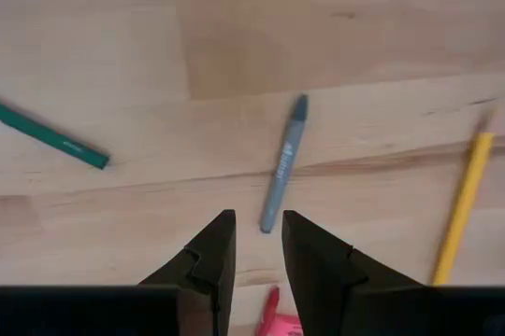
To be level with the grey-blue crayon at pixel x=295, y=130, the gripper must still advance 7 centimetres.
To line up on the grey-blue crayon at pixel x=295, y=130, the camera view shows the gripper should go up.
